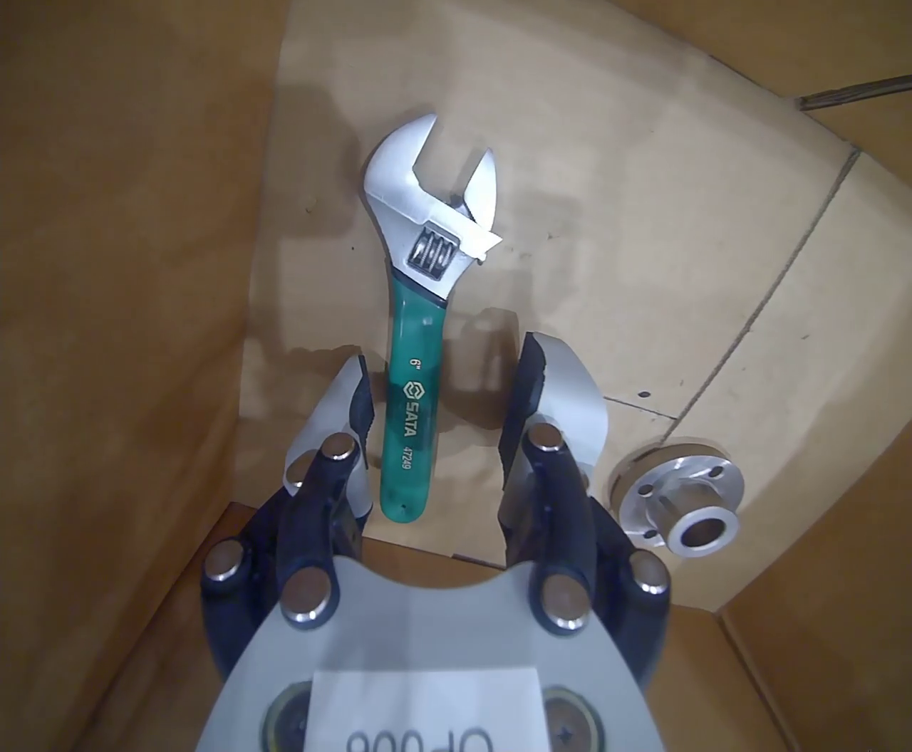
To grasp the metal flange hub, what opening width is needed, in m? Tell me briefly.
The metal flange hub is approximately 0.060 m in width.
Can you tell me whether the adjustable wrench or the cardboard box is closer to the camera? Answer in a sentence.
When the adjustable wrench and the cardboard box are compared by distance to the camera, the closer is the cardboard box.
